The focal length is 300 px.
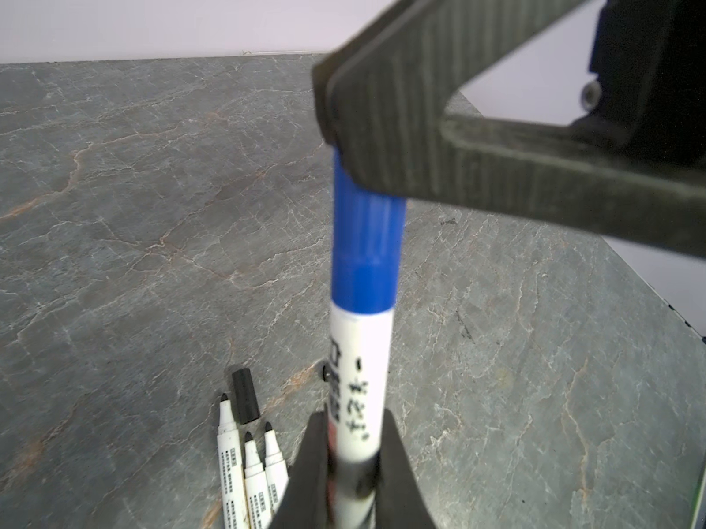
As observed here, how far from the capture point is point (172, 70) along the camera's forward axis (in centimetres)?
36.2

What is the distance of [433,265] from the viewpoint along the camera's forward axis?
0.347m

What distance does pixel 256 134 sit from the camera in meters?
0.356

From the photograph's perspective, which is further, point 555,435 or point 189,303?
point 555,435

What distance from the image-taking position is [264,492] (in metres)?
0.191

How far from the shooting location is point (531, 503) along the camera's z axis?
0.836 ft

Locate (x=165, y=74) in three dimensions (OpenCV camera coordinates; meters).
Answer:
(-0.231, -0.218, 0.355)

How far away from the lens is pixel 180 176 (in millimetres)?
294

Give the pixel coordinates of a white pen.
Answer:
(361, 366)

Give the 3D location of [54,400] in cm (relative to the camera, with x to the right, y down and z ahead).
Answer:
(-19.2, 8.2, 18.6)

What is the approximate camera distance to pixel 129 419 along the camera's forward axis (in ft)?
0.638

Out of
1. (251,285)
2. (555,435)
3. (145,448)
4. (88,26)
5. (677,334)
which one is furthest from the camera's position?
(677,334)

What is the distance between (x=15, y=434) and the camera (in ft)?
0.569

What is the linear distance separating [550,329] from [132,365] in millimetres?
416

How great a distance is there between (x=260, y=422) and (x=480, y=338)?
0.744 ft

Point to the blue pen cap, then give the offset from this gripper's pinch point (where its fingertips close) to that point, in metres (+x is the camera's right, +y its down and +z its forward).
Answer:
(365, 247), offset (0.006, -0.052, -0.045)

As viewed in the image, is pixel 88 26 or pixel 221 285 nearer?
pixel 221 285

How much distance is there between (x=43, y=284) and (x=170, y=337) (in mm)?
98

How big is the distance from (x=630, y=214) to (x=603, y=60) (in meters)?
0.043
